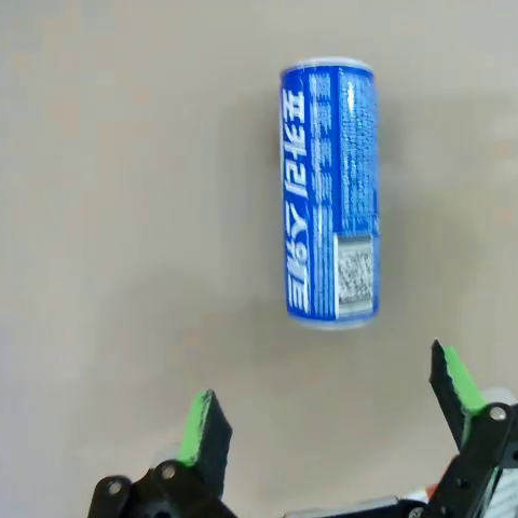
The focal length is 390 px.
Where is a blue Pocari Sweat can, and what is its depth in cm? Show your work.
Position in the image: (329, 112)
Opposite edges: (327, 58), (332, 328)
Apparent span = √((332 - 327)² + (328 - 58)²) = 270 px
True span ≈ 13.3 cm
Depth = focal length × true span / apparent span = 390 × 13.3 / 270 = 19.2 cm
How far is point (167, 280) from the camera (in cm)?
23.4
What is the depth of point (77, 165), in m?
0.215
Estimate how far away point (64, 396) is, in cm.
24.5
